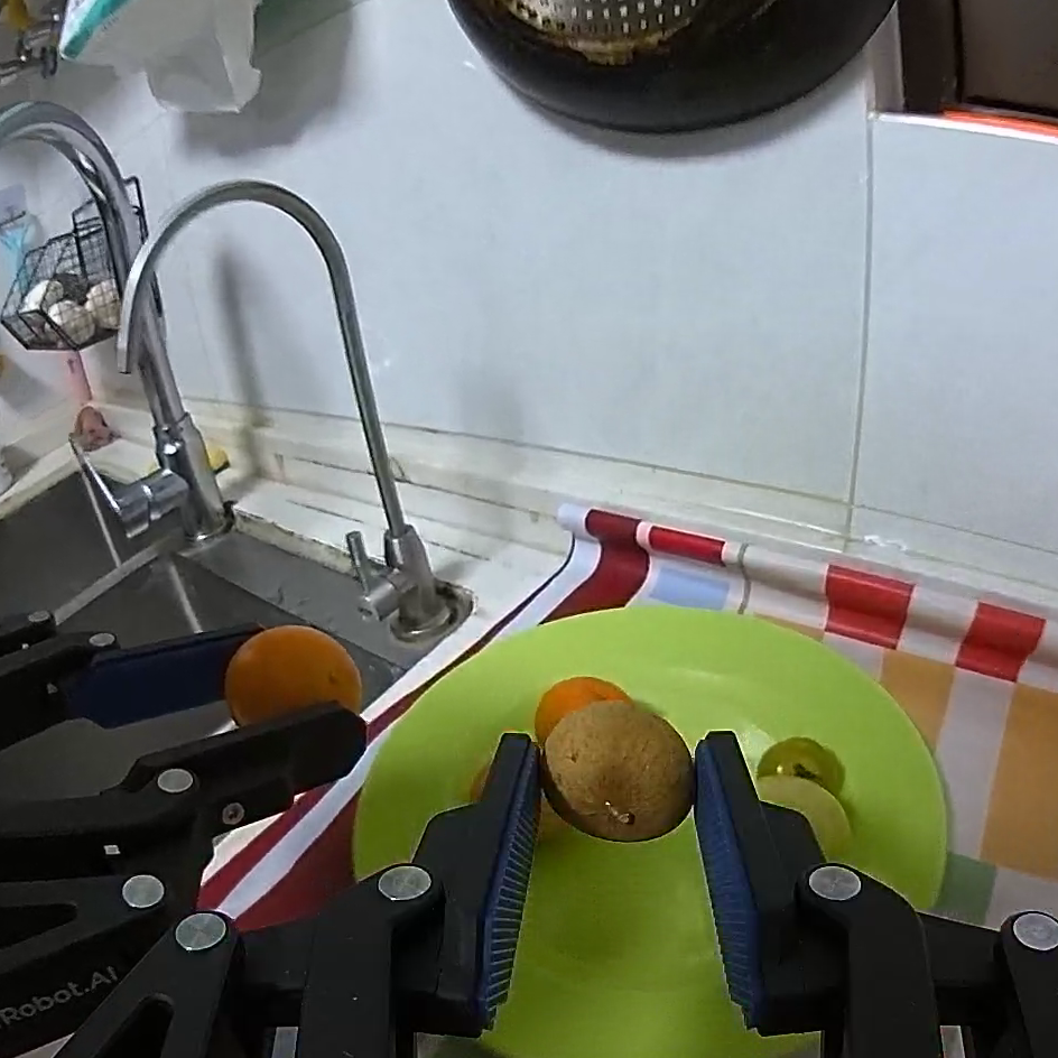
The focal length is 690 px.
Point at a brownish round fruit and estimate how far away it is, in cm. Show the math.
Pixel: (615, 764)
Edge pixels: (545, 768), (692, 772)
Span in pixels = sqrt((692 - 545)^2 + (772 - 768)^2) = 147 px
Actual span: about 2.5 cm
Distance from the camera = focal length * actual span / span in pixels = 690 * 2.5 / 147 = 11.7 cm
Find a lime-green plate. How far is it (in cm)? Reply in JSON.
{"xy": [615, 998], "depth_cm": 18.4}
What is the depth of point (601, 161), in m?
0.290
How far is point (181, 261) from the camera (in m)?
0.508
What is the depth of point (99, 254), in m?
0.550
